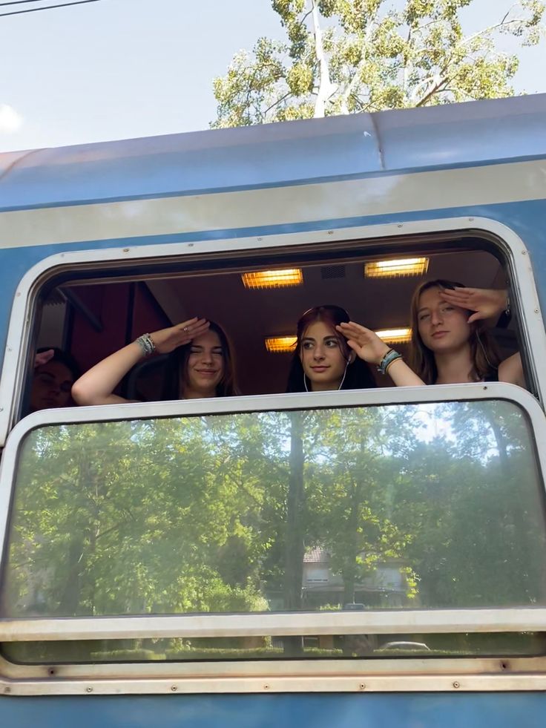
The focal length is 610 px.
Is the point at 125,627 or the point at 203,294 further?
the point at 203,294

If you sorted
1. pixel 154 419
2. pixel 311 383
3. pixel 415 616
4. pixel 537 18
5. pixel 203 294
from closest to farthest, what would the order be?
pixel 415 616
pixel 154 419
pixel 311 383
pixel 203 294
pixel 537 18

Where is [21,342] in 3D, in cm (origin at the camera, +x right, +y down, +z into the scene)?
(-65, -6, 158)

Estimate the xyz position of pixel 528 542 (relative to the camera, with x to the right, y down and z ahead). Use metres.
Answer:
(0.53, 0.37, 1.27)

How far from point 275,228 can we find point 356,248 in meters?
0.22

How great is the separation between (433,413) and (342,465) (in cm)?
23

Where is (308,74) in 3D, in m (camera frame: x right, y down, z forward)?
(0.68, -5.59, 11.81)

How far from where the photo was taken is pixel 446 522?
1.30 m

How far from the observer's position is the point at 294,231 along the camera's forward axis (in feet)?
5.19

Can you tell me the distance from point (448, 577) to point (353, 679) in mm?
278

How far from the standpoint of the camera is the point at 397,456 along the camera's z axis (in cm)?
136

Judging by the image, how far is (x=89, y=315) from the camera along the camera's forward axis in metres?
2.84

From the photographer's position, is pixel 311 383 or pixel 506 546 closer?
pixel 506 546

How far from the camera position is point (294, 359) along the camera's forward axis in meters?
2.29

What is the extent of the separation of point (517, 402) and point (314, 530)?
0.53 meters

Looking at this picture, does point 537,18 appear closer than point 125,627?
No

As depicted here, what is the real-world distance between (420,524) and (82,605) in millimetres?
762

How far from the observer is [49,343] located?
278cm

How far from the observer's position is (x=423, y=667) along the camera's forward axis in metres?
1.22

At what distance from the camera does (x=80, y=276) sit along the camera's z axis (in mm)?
1688

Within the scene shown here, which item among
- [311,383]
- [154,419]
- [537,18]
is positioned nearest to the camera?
[154,419]

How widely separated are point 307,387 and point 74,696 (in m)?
1.17

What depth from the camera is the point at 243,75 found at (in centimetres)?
1248
